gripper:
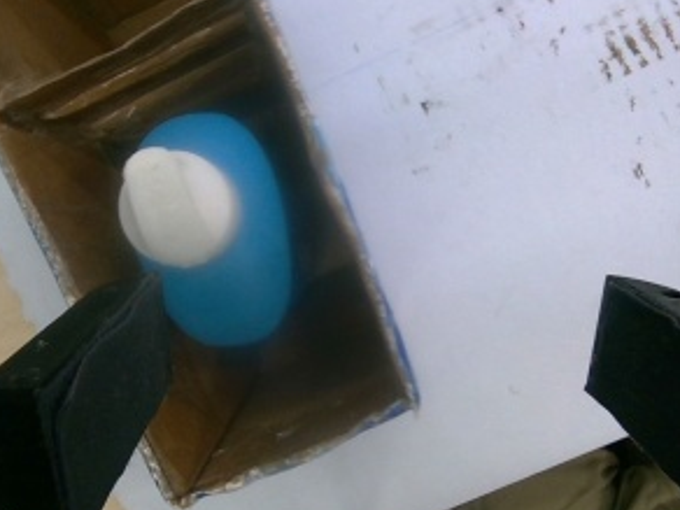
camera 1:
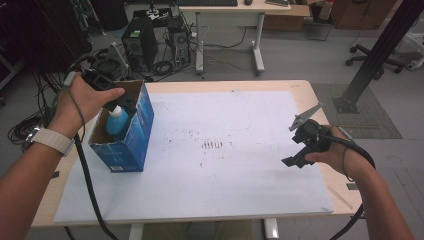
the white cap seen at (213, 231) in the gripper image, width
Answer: 3.3 centimetres
